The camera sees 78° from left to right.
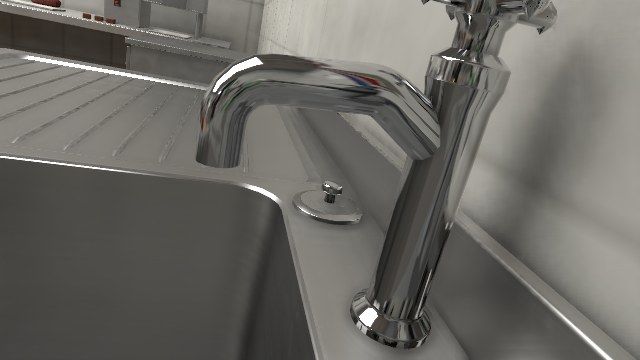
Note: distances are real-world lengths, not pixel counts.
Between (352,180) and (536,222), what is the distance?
0.832ft

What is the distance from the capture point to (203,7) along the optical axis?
91.88 inches

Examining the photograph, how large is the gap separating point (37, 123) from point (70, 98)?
148 mm

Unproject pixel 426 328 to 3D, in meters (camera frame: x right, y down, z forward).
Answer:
(0.060, 0.084, 0.226)

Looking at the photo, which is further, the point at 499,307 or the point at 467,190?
the point at 467,190

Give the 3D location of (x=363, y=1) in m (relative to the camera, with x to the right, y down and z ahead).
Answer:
(0.060, -0.244, 0.546)

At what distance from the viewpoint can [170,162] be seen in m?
0.425

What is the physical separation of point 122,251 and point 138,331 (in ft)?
0.316

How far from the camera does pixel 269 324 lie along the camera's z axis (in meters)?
0.329

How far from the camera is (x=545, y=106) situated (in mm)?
210

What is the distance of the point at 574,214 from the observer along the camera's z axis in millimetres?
185

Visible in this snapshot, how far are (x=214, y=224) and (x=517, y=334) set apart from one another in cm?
29.4

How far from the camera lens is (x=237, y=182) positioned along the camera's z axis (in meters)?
0.394

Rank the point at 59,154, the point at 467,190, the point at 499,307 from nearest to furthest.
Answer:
the point at 499,307 → the point at 467,190 → the point at 59,154

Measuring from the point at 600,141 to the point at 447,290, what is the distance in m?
0.119

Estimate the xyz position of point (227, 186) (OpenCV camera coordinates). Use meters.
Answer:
(-0.091, 0.006, 0.392)

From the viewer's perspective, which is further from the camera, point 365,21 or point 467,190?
point 365,21

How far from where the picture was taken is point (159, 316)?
42.4cm

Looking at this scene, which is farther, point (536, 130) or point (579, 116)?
point (536, 130)

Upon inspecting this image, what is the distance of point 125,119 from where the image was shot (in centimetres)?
54.0

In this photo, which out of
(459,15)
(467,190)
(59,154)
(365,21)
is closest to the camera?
(459,15)

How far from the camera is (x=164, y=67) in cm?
165.2
